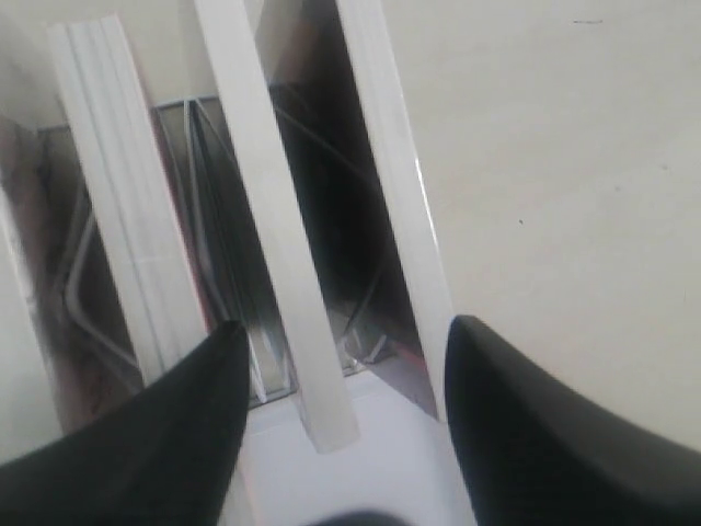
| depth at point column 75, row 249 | 0.170 m |
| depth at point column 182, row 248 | 0.127 m |
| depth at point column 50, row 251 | 0.152 m |
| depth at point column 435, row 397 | 0.139 m |
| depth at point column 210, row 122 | 0.328 m |
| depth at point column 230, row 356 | 0.099 m |
